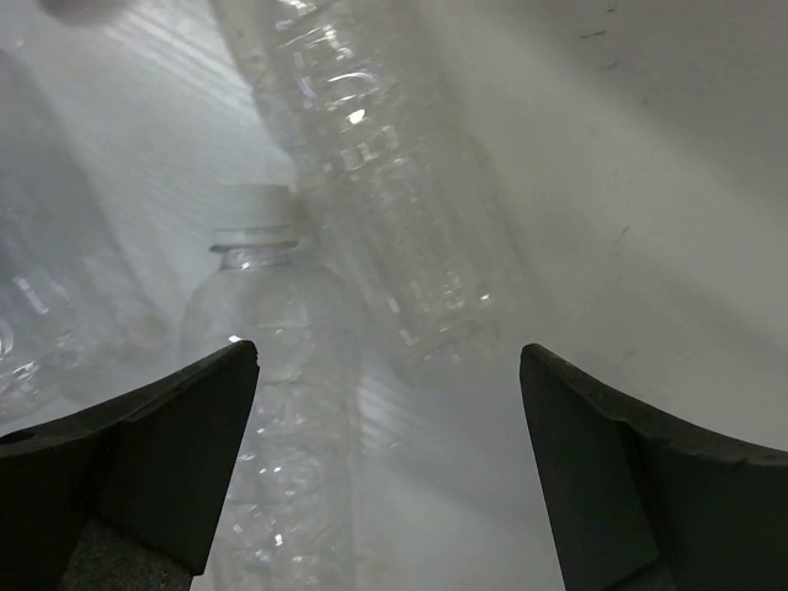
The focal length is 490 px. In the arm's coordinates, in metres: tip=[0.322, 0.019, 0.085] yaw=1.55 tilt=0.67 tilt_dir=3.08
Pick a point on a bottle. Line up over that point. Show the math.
Bottle: pixel (353, 97)
Going straight down, the gripper lands at: (387, 303)
Offset right in the image ≈ -0.013 m
Offset up in the image ≈ 0.087 m
Image right, in the arm's axes = (cos(yaw), sin(yaw)) = (cos(1.55), sin(1.55)) = (0.021, 1.000)
Image up, in the arm's axes = (-sin(yaw), cos(yaw)) = (-1.000, 0.021)
Move = offset right × image right + offset up × image up = -0.013 × (0.021, 1.000) + 0.087 × (-1.000, 0.021) = (-0.087, -0.011) m
New position = tip + move = (0.322, 0.019) + (-0.087, -0.011) = (0.235, 0.008) m
Distance to move = √((-0.087)² + (-0.011)²) = 0.088 m
Lined up to begin with (within 0.02 m)? 0.088 ≥ 0.02, so no
